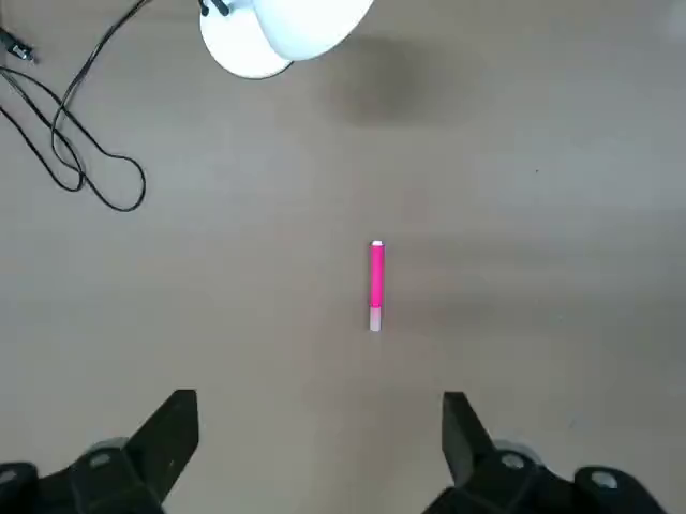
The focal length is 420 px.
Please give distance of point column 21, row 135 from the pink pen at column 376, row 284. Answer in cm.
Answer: 54.0 cm.
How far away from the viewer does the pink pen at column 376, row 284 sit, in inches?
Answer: 23.8 in.
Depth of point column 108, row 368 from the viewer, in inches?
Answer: 24.5 in.
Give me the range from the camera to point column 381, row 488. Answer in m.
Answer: 0.658 m.
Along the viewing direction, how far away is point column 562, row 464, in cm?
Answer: 65.7 cm.
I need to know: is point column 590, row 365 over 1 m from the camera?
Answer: Nope.
